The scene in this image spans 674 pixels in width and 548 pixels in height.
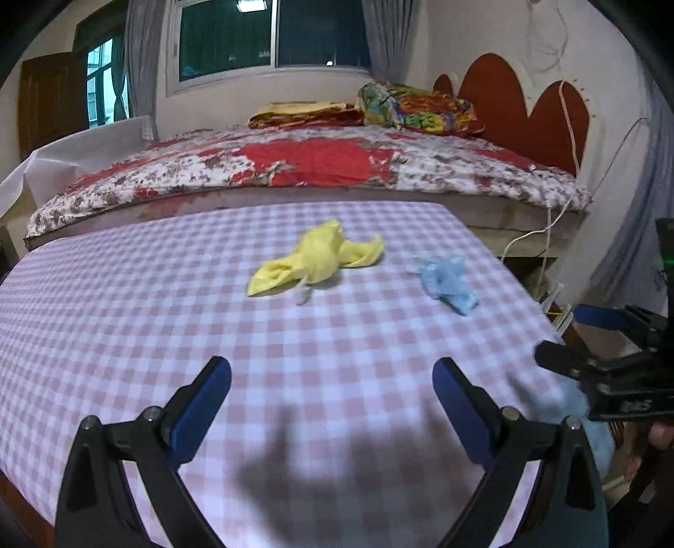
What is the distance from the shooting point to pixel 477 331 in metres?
0.223

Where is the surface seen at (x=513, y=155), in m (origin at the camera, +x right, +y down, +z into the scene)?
(0.793, -0.566, 0.785)

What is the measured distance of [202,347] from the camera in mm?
213

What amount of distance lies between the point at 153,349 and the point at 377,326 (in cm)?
22.1

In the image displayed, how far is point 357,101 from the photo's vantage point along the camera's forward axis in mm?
1355

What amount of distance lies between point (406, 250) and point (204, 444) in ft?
1.043

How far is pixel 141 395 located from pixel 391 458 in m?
0.208

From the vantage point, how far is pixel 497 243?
0.627 metres

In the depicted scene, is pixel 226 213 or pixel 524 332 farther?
pixel 226 213

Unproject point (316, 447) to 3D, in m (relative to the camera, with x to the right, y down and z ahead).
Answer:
(-0.009, 0.109, 0.151)

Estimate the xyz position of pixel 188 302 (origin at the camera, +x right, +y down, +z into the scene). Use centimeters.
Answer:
(-15.7, 1.7, 25.8)

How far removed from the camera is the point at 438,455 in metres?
0.139

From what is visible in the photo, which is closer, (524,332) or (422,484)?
(422,484)

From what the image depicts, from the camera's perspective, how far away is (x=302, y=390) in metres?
0.186

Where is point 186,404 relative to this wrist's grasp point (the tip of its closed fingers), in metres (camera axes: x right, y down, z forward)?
(-0.050, 0.006, -0.057)

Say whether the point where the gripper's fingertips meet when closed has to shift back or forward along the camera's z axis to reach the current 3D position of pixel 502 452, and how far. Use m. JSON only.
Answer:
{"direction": "back", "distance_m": 0.081}

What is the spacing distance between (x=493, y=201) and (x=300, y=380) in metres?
0.617

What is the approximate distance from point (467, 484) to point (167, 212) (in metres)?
0.628

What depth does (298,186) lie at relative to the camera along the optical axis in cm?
46.5

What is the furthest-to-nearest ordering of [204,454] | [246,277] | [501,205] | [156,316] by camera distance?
[501,205], [246,277], [156,316], [204,454]

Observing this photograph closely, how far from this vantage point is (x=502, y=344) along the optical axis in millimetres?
208

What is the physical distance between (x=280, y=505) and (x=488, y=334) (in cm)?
23.4

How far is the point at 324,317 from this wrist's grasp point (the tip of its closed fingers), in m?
0.115

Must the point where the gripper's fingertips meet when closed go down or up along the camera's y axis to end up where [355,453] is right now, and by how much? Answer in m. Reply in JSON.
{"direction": "down", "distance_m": 0.077}

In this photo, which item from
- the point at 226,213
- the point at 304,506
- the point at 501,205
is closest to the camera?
the point at 304,506

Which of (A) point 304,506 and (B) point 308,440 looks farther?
(B) point 308,440

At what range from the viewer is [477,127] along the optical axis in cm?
101.9
